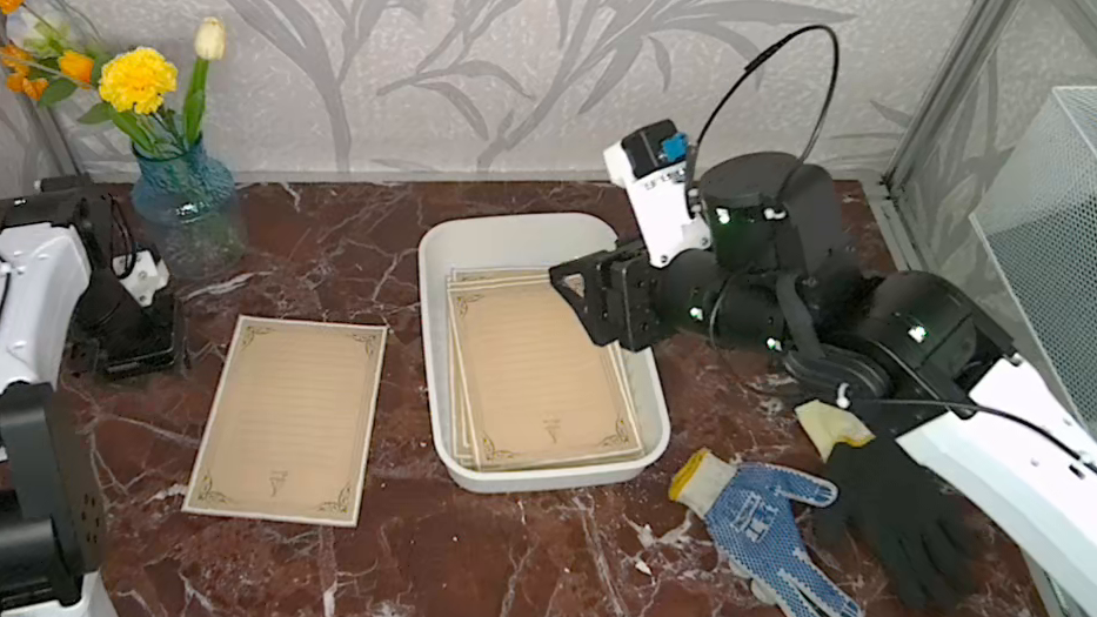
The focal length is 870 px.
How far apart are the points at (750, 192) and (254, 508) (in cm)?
65.3
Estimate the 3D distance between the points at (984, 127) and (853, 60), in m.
0.18
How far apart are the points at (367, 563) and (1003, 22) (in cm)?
96.6
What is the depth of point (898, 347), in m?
0.44
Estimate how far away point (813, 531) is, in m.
0.90
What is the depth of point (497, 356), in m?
1.04
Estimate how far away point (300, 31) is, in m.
1.09
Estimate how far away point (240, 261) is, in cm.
114.4
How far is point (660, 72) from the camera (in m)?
1.15
